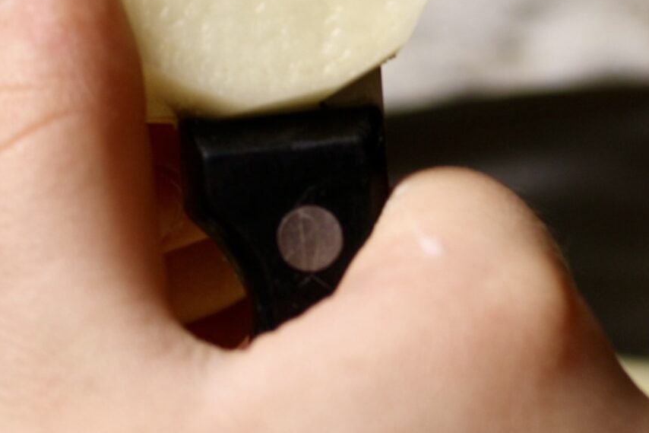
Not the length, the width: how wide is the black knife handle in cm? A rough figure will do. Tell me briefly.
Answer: I'd put it at 2 cm.
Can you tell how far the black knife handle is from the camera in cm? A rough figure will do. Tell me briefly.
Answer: Roughly 31 cm.
